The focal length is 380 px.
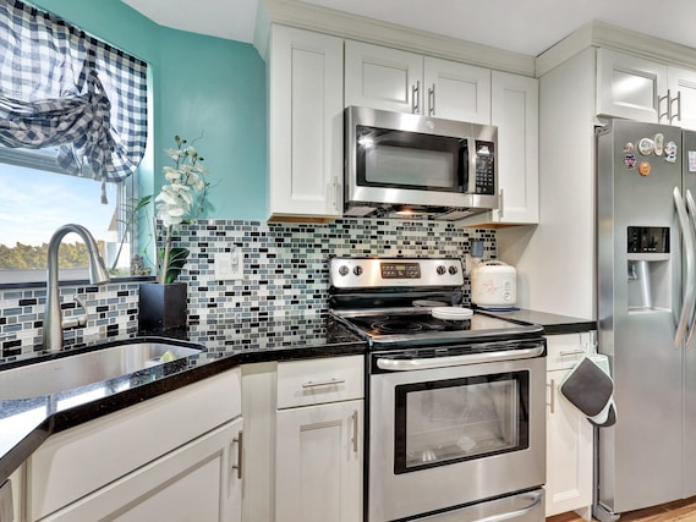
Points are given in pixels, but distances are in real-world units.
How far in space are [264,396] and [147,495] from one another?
431 millimetres

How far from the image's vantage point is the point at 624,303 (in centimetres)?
164

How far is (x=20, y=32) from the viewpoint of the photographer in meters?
1.30

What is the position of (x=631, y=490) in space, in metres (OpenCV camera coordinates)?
(1.26, 1.02, 1.65)

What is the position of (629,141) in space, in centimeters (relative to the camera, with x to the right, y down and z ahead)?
(125, -53, 165)

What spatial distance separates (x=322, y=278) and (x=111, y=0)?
149 centimetres

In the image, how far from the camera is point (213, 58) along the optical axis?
1865mm

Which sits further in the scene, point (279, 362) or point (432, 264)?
point (432, 264)

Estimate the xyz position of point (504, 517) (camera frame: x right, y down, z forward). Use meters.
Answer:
(0.63, 1.03, 1.50)

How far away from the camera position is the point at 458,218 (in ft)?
7.10

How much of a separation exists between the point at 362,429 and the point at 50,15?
6.16ft

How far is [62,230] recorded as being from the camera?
1.21 metres

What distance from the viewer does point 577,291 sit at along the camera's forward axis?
1.78 meters

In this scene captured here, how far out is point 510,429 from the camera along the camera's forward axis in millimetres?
1538

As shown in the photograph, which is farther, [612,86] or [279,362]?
[612,86]

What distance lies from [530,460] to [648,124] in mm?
1571

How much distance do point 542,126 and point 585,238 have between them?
0.68 metres

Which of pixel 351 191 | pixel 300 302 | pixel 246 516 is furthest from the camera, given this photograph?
pixel 300 302

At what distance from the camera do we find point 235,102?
1.90 metres

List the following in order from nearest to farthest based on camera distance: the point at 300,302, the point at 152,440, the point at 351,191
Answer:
the point at 152,440, the point at 351,191, the point at 300,302

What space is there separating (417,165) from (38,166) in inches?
58.6

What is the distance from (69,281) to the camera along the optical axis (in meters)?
1.44

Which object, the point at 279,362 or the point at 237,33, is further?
the point at 237,33
